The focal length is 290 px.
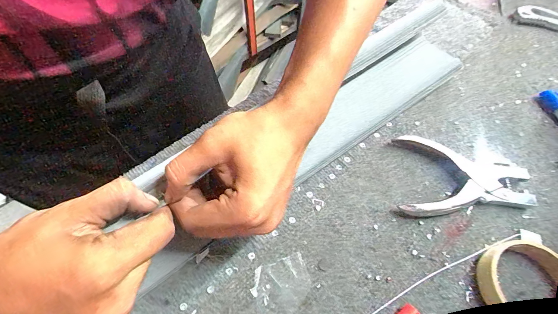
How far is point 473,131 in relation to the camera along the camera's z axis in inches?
14.84

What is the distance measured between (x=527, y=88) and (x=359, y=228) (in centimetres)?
33.3

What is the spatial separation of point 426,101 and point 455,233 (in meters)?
0.184

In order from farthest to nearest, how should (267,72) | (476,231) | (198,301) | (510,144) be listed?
(267,72), (510,144), (476,231), (198,301)

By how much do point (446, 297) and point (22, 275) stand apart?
34.1 centimetres

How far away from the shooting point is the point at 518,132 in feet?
1.245

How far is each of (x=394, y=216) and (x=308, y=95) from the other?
0.181 meters

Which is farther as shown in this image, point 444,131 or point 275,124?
point 444,131

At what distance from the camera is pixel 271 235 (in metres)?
0.308

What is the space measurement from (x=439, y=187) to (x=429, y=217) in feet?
0.140

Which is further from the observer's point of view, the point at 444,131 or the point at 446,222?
the point at 444,131

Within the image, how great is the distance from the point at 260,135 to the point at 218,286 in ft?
0.529

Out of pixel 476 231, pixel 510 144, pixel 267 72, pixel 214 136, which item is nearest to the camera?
pixel 214 136

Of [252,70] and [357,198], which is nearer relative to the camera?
[357,198]

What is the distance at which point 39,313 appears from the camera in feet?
0.541

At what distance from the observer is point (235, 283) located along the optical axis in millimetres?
286

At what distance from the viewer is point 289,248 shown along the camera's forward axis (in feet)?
0.997

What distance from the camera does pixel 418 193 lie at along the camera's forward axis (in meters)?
0.339

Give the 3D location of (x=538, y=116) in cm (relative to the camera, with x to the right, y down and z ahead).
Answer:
(34.9, -5.4, 39.1)

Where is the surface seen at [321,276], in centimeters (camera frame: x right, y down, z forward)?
(4.3, 12.1, 29.2)

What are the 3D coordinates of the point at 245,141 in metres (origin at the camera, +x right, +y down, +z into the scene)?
(-0.025, -0.012, 0.218)

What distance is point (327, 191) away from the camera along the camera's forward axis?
33.6 cm

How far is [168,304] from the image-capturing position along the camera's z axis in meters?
0.273
